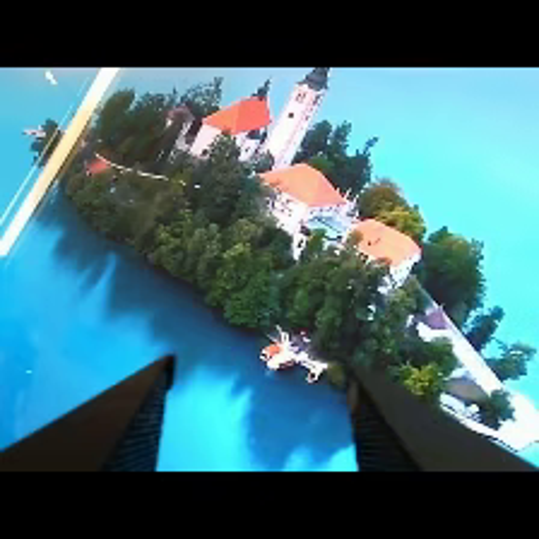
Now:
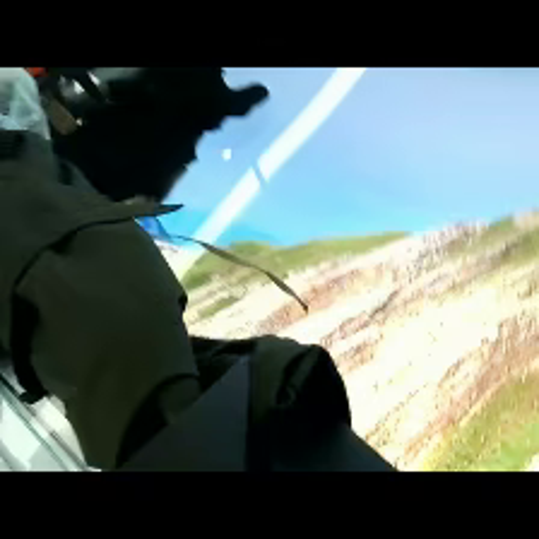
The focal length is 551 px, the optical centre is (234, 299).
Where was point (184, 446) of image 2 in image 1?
on the gripper
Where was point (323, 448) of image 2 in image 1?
on the gripper
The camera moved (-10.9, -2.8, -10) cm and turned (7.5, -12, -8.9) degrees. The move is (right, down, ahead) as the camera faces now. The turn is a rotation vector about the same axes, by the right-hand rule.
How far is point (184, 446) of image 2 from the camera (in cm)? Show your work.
Match in image 1: it moves with the camera, so can't triangulate
Estimated depth ≈ 10.8 cm
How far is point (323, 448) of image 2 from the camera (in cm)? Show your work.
Match in image 1: it moves with the camera, so can't triangulate
Estimated depth ≈ 10.8 cm
